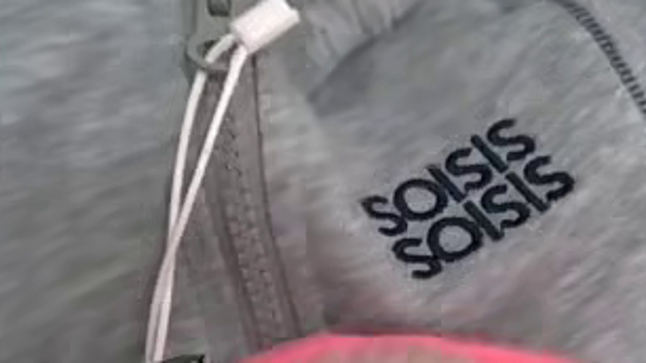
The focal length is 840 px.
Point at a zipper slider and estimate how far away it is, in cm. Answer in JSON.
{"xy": [212, 9], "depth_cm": 14.7}
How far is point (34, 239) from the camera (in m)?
0.132
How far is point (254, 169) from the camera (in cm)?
14.0
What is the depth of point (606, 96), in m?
0.166
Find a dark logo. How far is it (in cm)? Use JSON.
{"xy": [461, 207], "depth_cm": 15.4}
